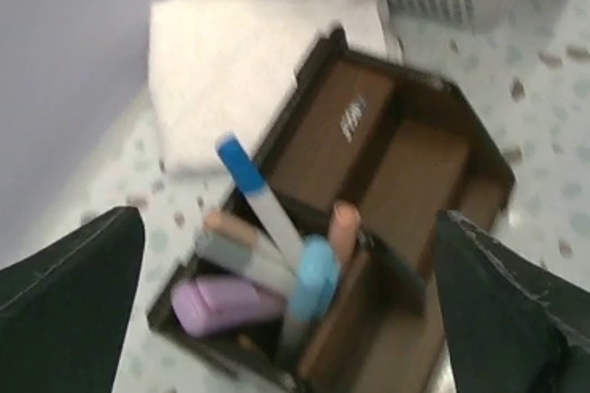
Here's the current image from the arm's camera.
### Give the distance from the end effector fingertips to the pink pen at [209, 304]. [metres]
Approximately 0.151 metres.

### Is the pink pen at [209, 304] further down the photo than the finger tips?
Yes.

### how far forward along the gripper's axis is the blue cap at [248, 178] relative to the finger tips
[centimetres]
9.8 centimetres ahead.

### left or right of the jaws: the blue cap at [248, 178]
It's left for the blue cap at [248, 178].

